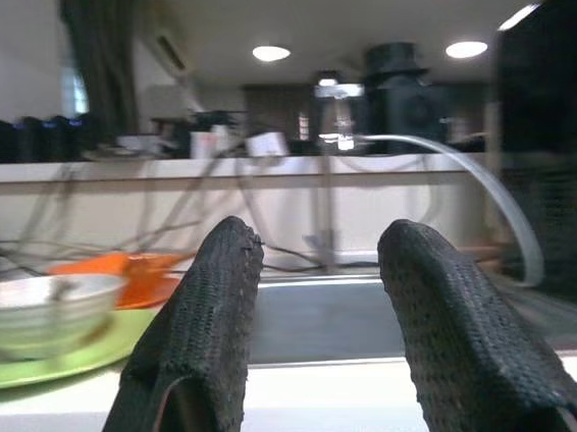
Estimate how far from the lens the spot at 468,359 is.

6.1 centimetres.

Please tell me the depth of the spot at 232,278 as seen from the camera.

The spot at 232,278 sits about 7.5 centimetres away.

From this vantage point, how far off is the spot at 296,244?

I'd estimate 87.9 centimetres.

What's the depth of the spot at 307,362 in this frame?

The spot at 307,362 sits about 39.3 centimetres away.

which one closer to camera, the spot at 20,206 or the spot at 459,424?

The spot at 459,424 is in front.

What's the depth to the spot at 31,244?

About 88.7 centimetres from the camera.

